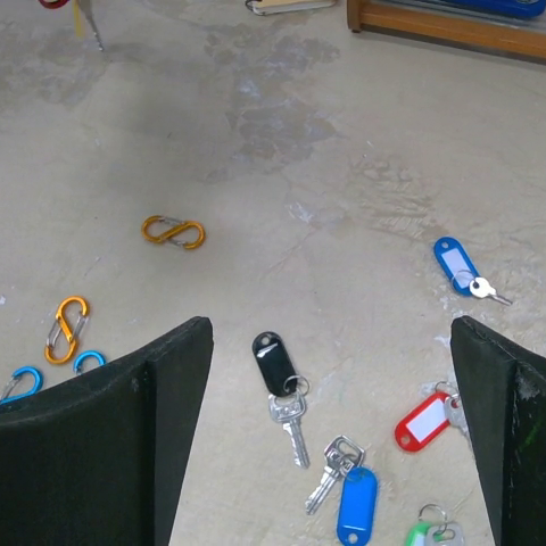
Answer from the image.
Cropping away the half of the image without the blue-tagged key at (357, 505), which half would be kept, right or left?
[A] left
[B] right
B
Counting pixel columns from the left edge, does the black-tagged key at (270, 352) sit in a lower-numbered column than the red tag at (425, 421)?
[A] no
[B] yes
B
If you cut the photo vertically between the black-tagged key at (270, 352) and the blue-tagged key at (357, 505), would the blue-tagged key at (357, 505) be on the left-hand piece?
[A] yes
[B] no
B
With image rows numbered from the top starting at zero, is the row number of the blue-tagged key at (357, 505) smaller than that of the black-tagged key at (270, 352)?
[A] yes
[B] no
B
